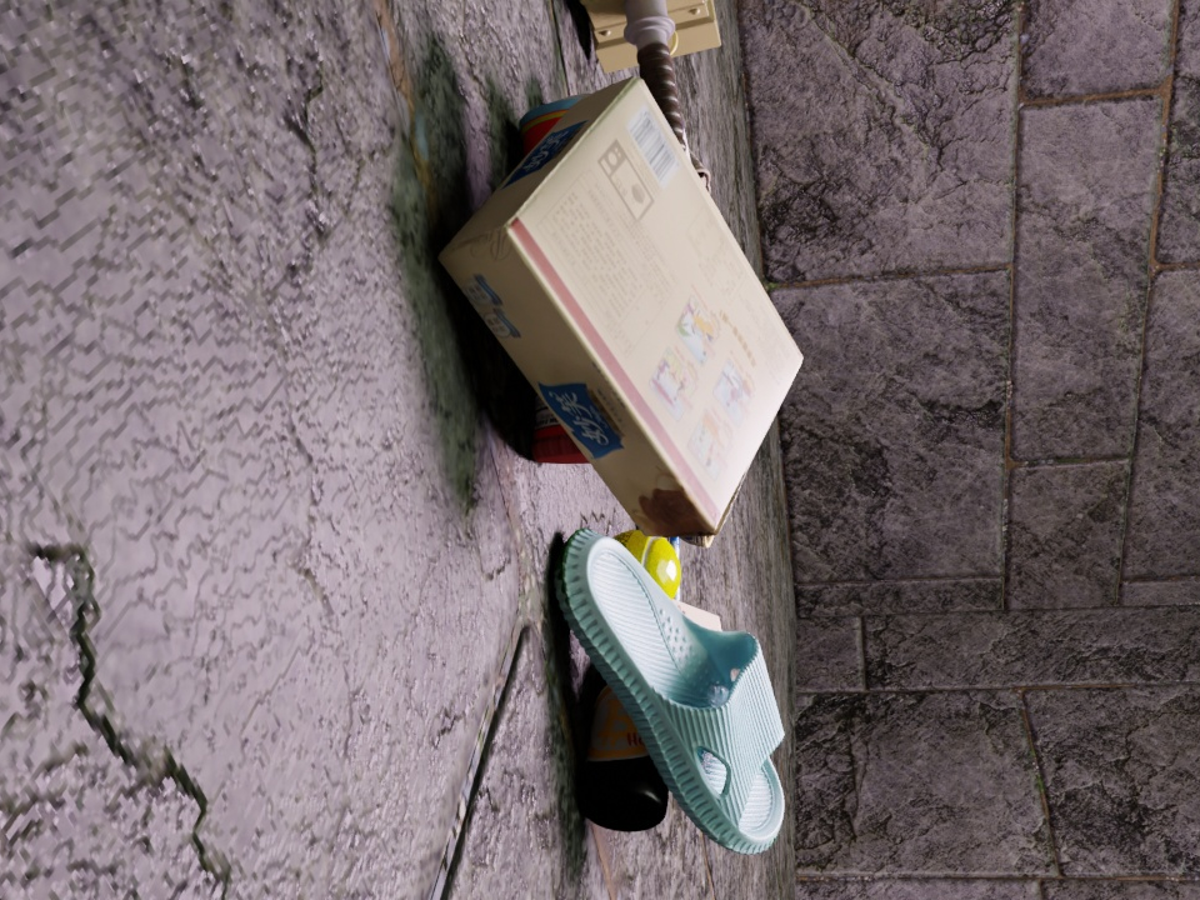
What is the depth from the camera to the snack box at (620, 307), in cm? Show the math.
Edge pixels: (518, 164), (748, 472)
Real size parallel to the image plane: about 21.4 cm
Apparent size = sqrt((748 - 518)^2 + (472 - 164)^2) = 384 px
Focal length: about 1150 px
Distance = focal length * real size / apparent size = 1150 * 21.4 / 384 = 64.1 cm
